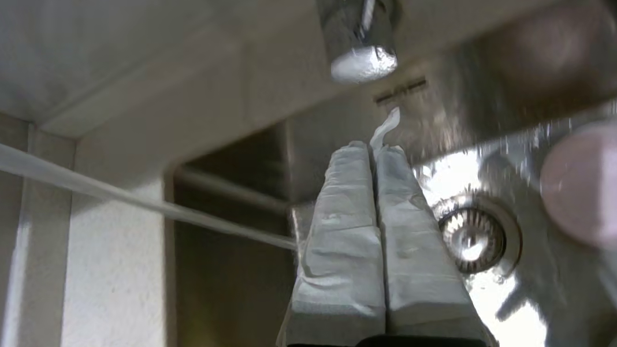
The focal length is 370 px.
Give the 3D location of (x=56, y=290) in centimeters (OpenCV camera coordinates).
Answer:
(-27.5, 12.9, 42.0)

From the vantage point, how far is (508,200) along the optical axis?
417 mm

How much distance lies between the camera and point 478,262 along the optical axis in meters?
0.419

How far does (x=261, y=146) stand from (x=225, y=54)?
0.102 m

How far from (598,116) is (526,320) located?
23.9 cm

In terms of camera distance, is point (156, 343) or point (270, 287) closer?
point (156, 343)

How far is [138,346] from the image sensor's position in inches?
13.72

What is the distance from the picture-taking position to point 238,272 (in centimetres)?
43.0

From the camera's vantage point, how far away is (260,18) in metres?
0.362

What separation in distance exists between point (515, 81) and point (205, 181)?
0.337 m

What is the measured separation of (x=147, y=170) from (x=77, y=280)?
0.144 metres

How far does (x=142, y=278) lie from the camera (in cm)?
37.0

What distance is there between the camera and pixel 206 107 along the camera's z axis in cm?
39.2

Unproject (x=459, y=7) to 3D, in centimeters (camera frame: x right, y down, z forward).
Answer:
(12.1, -13.3, 29.0)

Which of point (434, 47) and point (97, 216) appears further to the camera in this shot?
point (97, 216)

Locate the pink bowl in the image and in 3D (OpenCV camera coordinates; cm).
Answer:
[616, 183], at (32.2, 1.1, 36.5)

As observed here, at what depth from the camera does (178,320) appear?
350 millimetres
